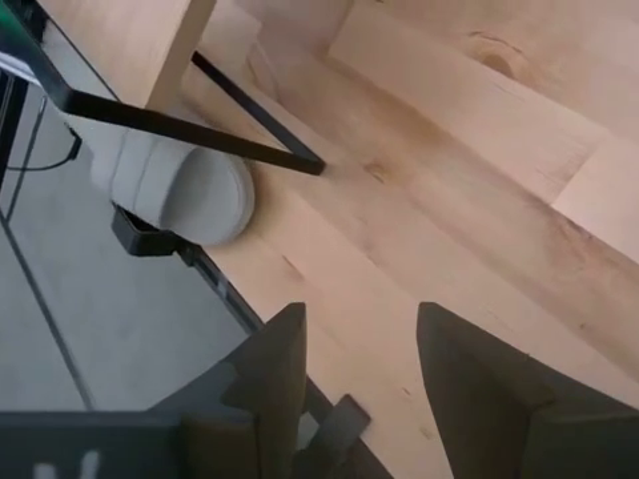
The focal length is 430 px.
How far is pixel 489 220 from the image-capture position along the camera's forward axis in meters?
0.247

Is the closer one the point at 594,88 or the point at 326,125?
the point at 594,88

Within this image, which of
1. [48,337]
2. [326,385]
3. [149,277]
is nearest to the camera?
[326,385]

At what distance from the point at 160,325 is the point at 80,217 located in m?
0.921

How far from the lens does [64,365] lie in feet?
8.098

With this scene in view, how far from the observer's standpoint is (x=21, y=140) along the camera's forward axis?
9.513ft

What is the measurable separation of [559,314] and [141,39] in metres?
0.248

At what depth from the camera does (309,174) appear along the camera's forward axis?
32.9cm

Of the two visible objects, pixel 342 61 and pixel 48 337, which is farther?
pixel 48 337

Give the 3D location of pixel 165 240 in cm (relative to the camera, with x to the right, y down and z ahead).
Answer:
(-14.1, 0.1, 39.8)

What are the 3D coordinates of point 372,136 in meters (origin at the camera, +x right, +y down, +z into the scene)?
(0.036, -0.071, 0.297)

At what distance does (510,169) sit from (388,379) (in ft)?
0.499

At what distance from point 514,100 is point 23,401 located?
348.3 centimetres

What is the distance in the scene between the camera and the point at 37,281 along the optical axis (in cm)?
272.3

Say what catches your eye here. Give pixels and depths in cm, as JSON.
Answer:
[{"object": "grey slide", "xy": [177, 180], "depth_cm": 32.4}]

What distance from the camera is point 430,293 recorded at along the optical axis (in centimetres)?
26.7

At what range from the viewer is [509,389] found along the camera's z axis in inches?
2.52

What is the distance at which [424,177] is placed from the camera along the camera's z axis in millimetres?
273
